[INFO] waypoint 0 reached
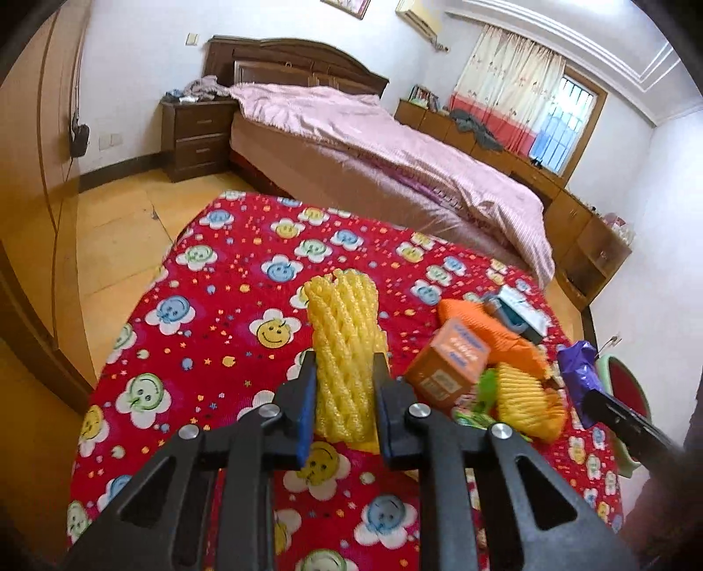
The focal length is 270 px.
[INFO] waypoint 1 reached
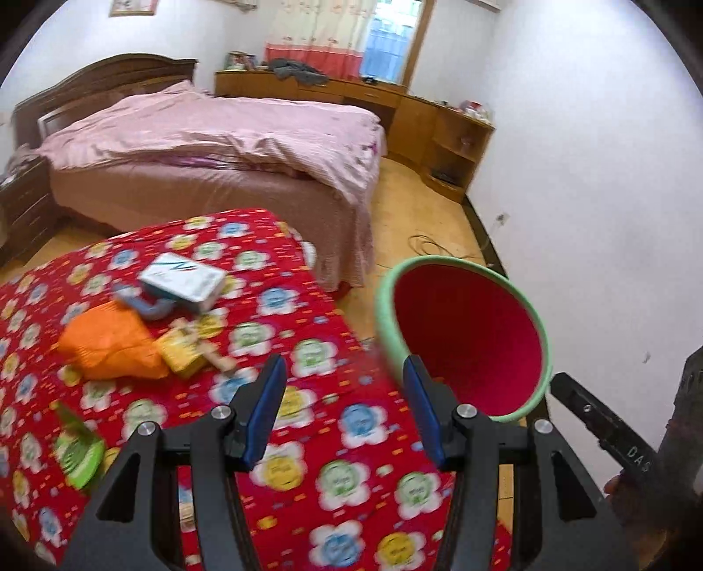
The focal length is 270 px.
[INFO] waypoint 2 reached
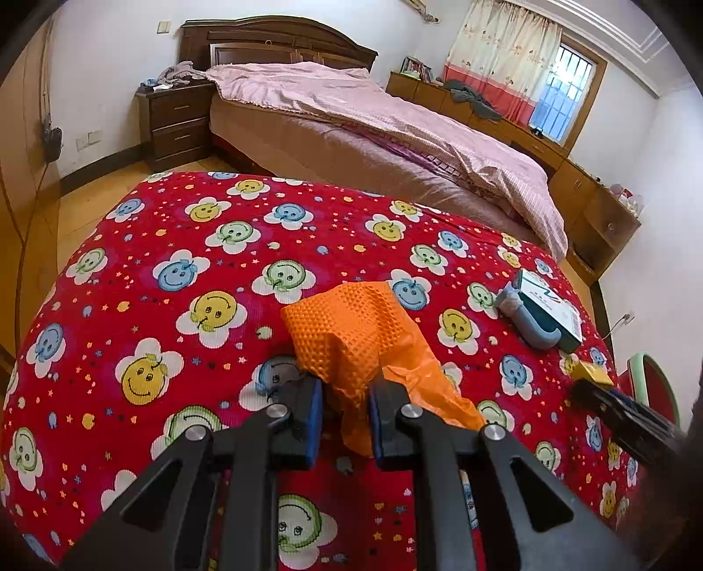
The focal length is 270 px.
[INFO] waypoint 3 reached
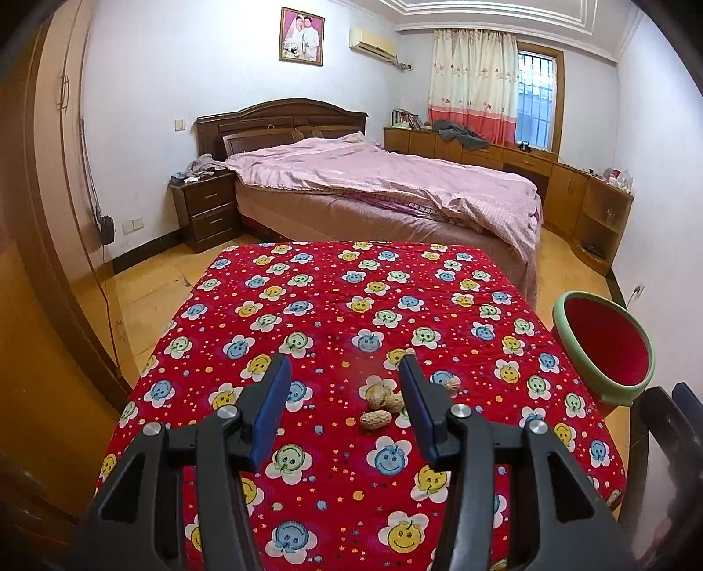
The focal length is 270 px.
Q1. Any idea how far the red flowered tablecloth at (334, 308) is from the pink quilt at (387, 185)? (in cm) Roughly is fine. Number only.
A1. 98

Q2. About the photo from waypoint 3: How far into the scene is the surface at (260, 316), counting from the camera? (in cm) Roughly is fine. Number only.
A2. 35

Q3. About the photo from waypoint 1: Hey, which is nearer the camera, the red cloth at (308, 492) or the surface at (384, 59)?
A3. red cloth at (308, 492)

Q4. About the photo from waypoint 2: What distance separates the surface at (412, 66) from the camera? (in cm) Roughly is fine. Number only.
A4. 255

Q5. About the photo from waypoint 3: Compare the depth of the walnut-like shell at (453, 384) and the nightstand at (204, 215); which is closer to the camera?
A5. walnut-like shell

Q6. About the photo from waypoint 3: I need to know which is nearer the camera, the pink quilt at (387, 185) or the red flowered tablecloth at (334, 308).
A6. red flowered tablecloth

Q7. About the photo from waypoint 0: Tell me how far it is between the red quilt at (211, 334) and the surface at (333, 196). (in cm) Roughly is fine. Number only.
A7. 103

